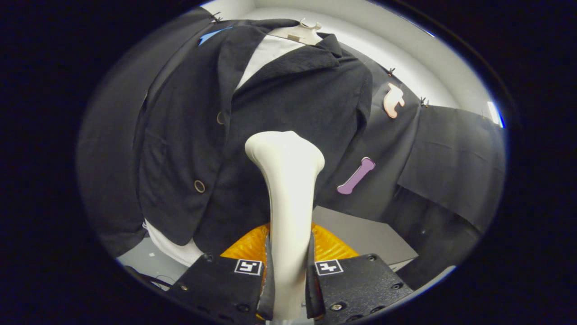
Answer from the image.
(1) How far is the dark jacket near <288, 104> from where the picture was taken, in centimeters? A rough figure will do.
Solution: roughly 19 centimeters
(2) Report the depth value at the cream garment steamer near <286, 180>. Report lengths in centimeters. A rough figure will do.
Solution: roughly 12 centimeters
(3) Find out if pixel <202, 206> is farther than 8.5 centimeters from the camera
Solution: yes
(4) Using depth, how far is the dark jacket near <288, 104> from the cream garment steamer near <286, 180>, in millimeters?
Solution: roughly 136 millimeters
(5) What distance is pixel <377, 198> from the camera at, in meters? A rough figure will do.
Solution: roughly 0.85 meters
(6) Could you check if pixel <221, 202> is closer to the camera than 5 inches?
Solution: no
